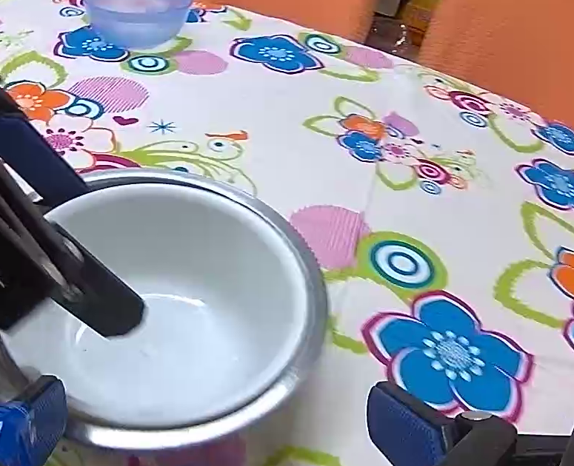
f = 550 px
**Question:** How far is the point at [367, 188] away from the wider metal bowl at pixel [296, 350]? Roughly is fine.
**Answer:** 21 cm

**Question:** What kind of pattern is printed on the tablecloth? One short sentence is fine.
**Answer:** It has a colorful pattern of flowers, circles and leafy swirls on a white background.

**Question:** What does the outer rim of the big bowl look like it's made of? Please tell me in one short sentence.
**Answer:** The outer rim looks like it's made of shiny silver metal.

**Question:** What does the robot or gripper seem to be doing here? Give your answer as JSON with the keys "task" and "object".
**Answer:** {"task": "reaching toward or handling a bowl on a table", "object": "bowl with a white interior"}

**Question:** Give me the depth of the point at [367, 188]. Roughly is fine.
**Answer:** 36 cm

